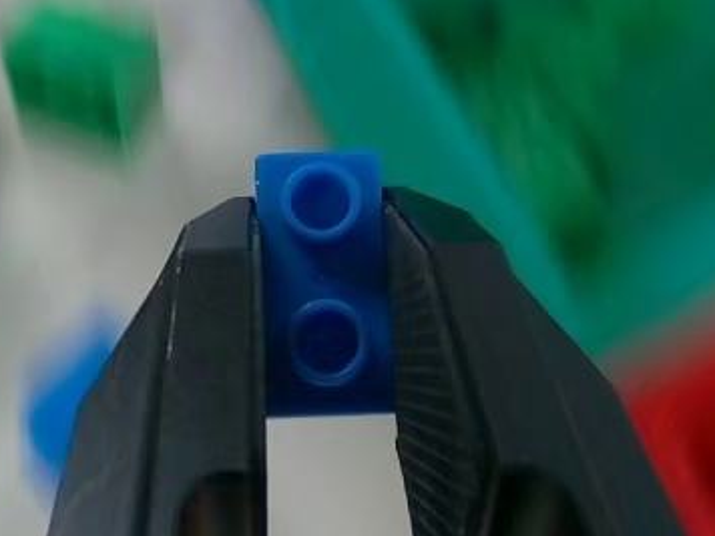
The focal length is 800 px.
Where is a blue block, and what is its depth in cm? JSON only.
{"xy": [324, 286], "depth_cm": 9.2}
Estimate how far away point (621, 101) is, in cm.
21.8
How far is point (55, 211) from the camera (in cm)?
20.4
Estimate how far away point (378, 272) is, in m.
0.093
